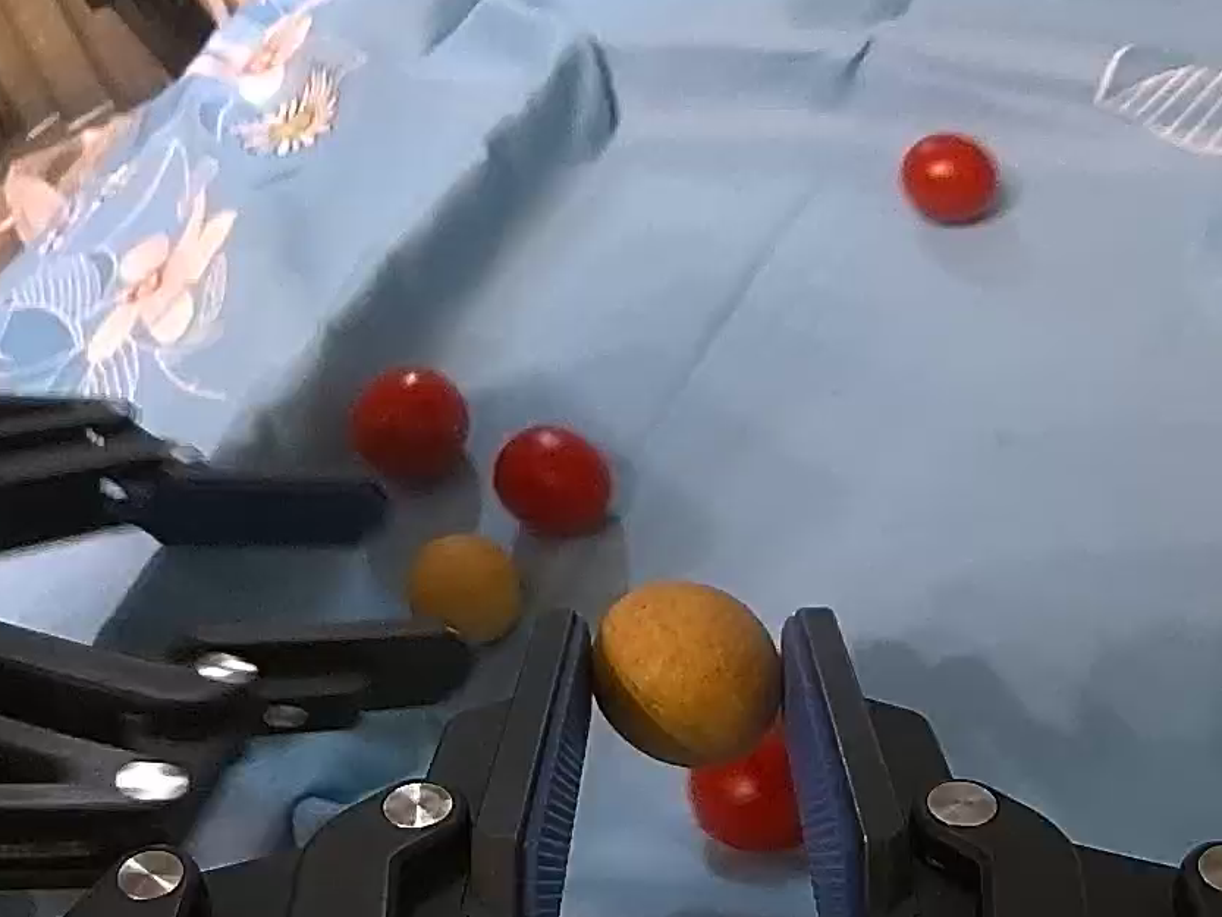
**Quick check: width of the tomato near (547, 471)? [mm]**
approx. 29 millimeters

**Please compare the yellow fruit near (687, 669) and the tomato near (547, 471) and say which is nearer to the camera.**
the yellow fruit

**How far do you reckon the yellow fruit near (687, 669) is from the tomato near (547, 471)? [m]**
approx. 0.10 meters

